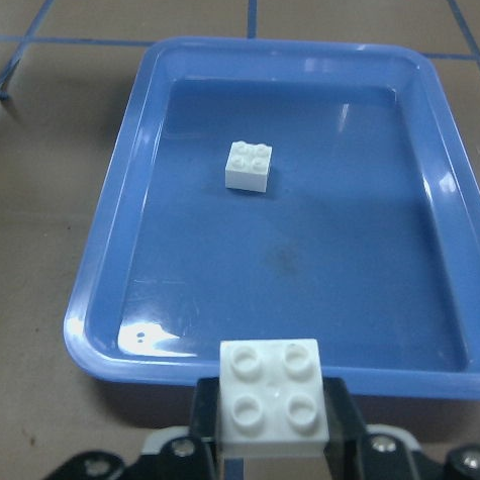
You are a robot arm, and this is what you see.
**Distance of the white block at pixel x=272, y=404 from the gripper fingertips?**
2.2cm

